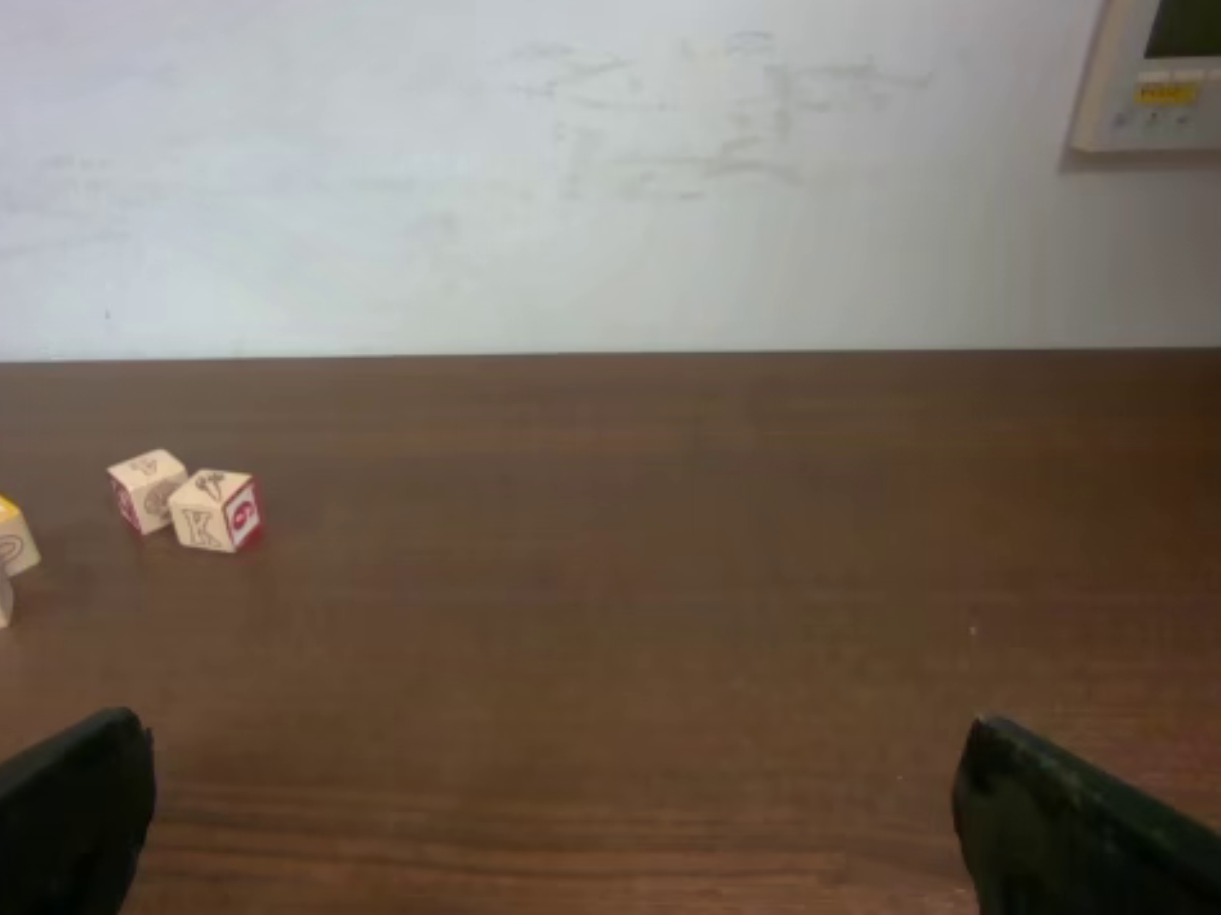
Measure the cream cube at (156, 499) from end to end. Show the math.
True size ≈ 4.0 cm
Edges: (139, 456), (166, 525)
Apparent size = √((166 − 139)² + (525 − 456)²) = 74 px
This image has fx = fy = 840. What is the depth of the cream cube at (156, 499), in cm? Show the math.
Depth = focal length × true size ÷ apparent size = 840 × 4.0 ÷ 74 = 45.4 cm
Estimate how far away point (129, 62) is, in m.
0.536
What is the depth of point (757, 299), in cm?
59.6
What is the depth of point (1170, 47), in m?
0.484
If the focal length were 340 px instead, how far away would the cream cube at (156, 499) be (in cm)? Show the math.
Depth = focal length × true size ÷ apparent size = 340 × 4.0 ÷ 74 = 18.4 cm
